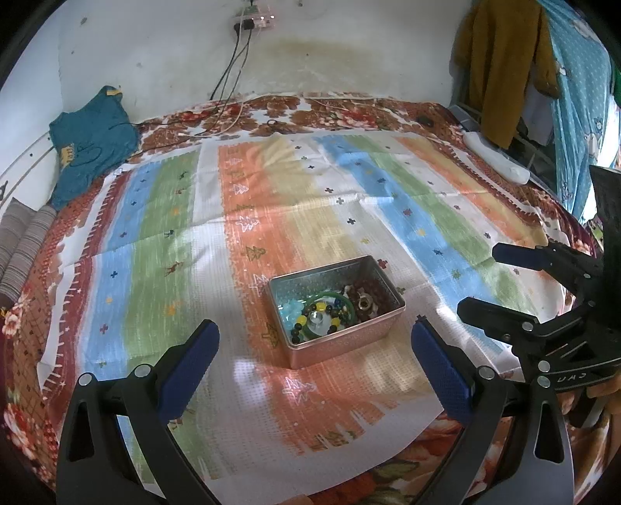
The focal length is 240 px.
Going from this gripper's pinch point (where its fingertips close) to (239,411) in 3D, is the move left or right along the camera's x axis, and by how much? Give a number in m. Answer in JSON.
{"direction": "left", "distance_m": 0.077}

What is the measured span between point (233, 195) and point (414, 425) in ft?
1.633

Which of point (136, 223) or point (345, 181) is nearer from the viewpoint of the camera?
point (136, 223)

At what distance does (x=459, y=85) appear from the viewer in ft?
3.175

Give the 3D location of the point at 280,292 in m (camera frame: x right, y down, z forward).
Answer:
(-0.042, 0.045, 0.288)

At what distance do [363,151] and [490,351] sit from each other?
2.088 feet

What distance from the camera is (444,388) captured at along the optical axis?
70mm

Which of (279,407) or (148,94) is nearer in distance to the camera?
(279,407)

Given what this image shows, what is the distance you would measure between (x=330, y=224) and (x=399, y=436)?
0.356 meters

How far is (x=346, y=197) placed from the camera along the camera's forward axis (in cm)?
47.8

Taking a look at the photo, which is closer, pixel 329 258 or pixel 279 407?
pixel 279 407

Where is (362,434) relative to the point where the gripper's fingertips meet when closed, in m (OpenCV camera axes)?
(0.043, 0.126, 0.038)

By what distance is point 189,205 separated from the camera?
1.451 feet

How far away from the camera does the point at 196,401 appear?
200 mm

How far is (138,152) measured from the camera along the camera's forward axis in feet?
2.049

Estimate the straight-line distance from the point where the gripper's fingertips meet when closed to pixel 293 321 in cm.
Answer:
16.9

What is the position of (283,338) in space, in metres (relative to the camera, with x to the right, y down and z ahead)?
(-0.033, 0.087, 0.239)

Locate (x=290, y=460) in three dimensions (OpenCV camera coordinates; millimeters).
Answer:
(-21, 180, 152)

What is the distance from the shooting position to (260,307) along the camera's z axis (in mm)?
309

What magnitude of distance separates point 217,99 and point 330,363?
108.0 centimetres

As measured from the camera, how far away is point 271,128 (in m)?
0.756

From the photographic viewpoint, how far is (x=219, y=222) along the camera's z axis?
0.398 metres

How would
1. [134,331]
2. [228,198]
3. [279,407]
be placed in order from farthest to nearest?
[228,198] > [134,331] > [279,407]

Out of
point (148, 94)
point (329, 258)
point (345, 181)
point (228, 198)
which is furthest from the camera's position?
point (148, 94)

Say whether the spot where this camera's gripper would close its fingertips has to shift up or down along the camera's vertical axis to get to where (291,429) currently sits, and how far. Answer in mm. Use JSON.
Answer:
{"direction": "down", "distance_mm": 132}

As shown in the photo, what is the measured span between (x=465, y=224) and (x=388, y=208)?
0.202 meters

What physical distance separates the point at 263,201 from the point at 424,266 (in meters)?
0.332
